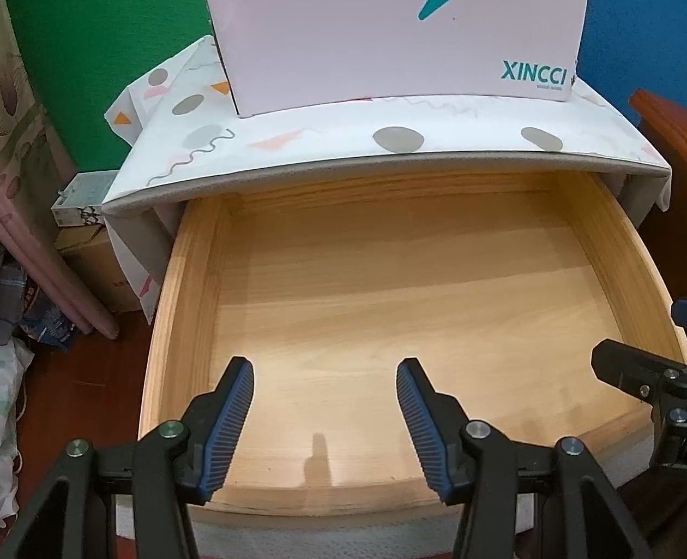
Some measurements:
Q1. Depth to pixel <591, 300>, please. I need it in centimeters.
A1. 27.3 centimeters

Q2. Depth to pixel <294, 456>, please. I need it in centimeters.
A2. 21.9 centimeters

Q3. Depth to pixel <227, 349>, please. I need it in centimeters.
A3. 26.9 centimeters

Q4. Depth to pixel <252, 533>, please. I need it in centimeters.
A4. 10.4 centimeters

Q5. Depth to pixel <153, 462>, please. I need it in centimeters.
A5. 5.9 centimeters

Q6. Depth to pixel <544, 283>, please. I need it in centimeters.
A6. 28.8 centimeters

